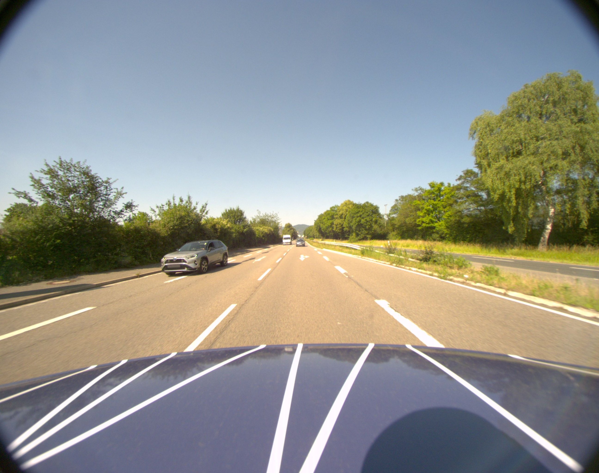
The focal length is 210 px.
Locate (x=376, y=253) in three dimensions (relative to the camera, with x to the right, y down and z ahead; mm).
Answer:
(5265, 1033, 14551)

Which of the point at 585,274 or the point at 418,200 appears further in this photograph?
the point at 418,200

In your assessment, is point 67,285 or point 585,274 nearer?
point 67,285

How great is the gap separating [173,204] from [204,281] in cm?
1476

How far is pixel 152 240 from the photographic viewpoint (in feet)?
48.9

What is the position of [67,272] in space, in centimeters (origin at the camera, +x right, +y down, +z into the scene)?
(-1070, 154, 966)

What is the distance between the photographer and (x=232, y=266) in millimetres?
13841

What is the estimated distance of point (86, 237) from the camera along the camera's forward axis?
10610 mm

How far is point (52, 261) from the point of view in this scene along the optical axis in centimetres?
920

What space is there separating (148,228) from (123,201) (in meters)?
3.68

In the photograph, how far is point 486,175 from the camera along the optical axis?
1765cm

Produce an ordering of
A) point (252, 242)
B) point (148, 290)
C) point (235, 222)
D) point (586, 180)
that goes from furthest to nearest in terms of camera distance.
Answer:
point (252, 242) → point (235, 222) → point (586, 180) → point (148, 290)

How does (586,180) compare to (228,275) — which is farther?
(586,180)

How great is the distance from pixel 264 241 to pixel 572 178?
43303 mm

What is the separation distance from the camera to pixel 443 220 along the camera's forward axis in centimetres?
4074

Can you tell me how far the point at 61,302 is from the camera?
6783 mm

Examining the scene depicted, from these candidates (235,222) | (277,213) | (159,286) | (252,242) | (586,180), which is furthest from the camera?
(277,213)

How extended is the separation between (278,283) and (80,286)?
26.0 ft

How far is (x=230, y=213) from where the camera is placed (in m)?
33.9

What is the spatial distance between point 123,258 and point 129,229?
2.57m

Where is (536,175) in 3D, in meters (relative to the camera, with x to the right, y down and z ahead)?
(16.98, -4.58, 15.11)

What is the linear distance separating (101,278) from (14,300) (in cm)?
330

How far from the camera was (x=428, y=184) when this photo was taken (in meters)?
42.1
